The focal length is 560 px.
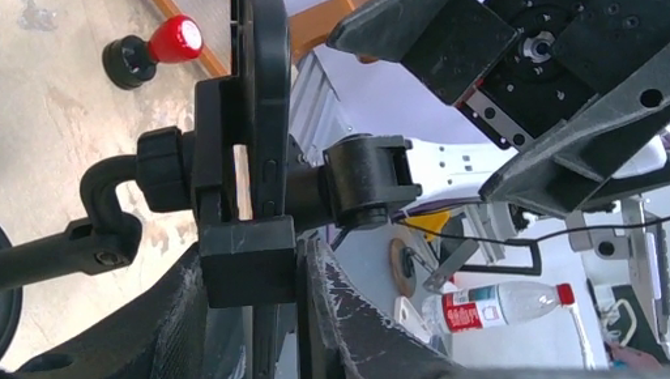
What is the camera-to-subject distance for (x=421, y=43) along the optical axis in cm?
29.7

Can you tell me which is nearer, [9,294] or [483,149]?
[9,294]

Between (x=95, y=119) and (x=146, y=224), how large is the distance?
8.9 centimetres

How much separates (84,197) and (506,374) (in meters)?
0.175

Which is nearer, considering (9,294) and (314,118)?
(9,294)

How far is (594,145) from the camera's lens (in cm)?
24.7

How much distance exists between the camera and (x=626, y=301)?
3.206m

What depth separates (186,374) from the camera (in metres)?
0.098

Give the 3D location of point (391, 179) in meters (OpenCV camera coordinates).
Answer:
(0.051, -0.010, 0.535)

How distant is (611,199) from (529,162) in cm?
45.5

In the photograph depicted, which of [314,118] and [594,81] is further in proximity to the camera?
[314,118]

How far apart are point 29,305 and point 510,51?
0.308 metres

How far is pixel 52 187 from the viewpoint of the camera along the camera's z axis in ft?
1.178

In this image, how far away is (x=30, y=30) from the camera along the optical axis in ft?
1.211

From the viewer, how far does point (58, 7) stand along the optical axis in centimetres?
39.7

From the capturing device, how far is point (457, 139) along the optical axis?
913mm

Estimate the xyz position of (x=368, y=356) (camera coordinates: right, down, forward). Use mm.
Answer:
(4, 22, 78)

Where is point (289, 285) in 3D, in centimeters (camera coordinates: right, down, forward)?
(-1.1, 2.3, 13.7)

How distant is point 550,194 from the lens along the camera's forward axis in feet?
0.826

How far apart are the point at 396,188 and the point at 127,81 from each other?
10.15 inches

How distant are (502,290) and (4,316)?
76.4cm

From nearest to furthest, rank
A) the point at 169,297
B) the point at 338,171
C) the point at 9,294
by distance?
the point at 169,297, the point at 9,294, the point at 338,171

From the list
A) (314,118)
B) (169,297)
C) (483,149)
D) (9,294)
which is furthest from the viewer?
(314,118)
